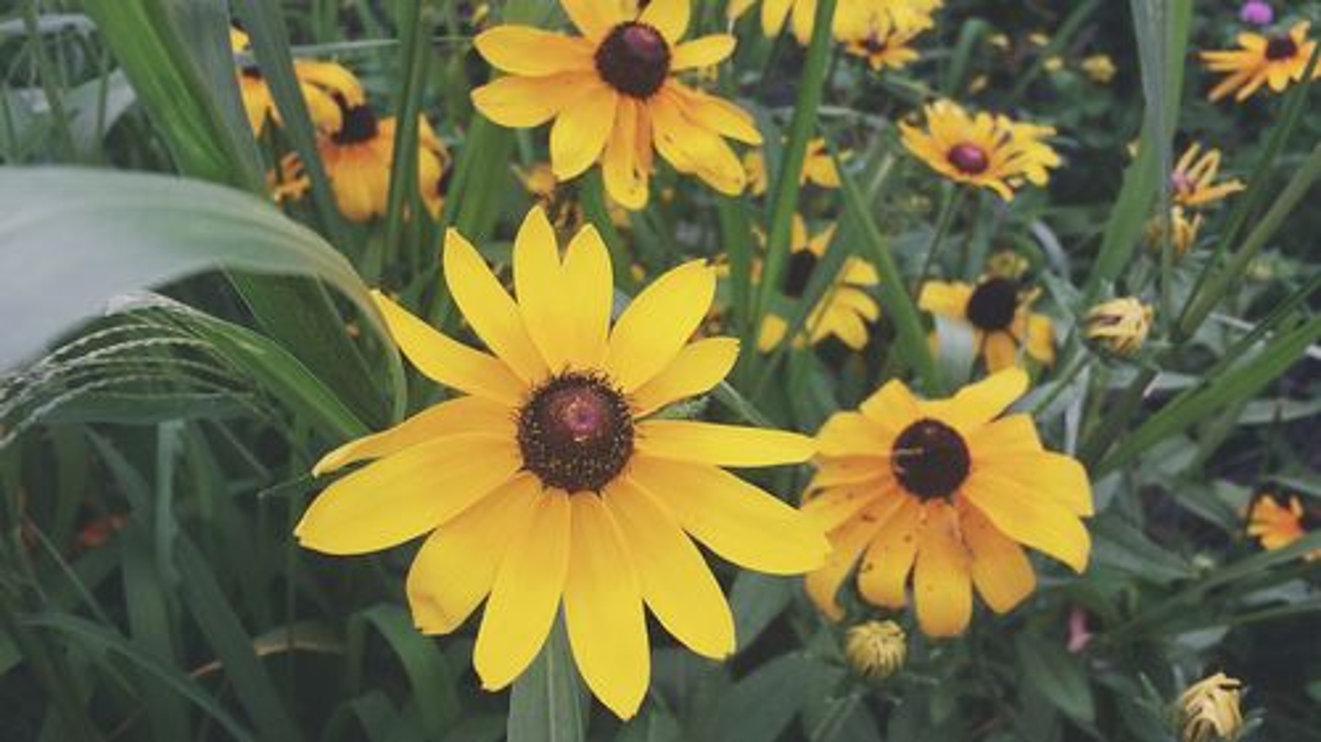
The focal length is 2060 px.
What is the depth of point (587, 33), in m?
0.395
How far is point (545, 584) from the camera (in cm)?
29.2
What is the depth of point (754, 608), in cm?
38.9
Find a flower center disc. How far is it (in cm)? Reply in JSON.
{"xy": [577, 431], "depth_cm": 29.9}
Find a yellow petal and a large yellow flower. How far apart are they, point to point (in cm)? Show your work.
Yellow petal: pixel (606, 611), depth ~ 29.1 cm
Large yellow flower: pixel (566, 468), depth ~ 30.3 cm
Difference across the image ~ 2.1 cm
Depth difference = 30.3 - 29.1 = 1.2 cm
Straight-line distance = sqrt(difference across the image**2 + depth difference**2) = sqrt(2.1**2 + 1.2**2) = 2.4 cm
